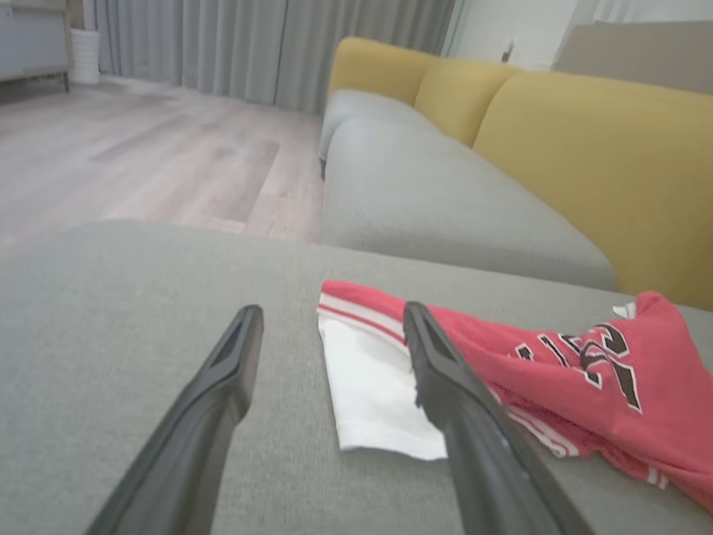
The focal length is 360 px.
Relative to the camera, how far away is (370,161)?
0.938m

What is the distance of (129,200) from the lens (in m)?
1.213

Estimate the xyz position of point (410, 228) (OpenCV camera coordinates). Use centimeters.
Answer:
(9.7, -7.0, 67.3)

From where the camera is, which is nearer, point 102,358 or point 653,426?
point 102,358

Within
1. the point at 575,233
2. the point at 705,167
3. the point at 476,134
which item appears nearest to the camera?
the point at 705,167

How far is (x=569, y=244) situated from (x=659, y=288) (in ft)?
0.605

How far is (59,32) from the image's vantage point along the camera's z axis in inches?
82.91

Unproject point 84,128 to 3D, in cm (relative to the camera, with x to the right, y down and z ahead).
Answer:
(-138.3, -71.4, 174.4)

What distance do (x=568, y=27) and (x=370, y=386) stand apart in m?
2.027

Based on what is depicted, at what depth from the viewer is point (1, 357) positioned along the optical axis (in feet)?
0.712

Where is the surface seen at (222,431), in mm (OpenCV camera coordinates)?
(-27, 33, 70)

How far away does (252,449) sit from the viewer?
0.202m

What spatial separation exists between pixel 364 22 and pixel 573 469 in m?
3.781

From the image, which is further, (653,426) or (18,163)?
(18,163)

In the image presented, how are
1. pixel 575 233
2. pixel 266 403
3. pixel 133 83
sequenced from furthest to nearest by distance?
1. pixel 133 83
2. pixel 575 233
3. pixel 266 403

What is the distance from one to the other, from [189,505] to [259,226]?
4.145 ft

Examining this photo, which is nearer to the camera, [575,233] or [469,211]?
[469,211]

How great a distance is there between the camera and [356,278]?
39.1cm

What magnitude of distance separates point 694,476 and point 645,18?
199.3 cm

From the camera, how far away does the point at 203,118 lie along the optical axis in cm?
244.6

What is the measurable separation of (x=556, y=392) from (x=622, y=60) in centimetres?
159.1

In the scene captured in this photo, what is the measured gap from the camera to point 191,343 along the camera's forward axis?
0.852ft

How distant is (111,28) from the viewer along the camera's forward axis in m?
3.032
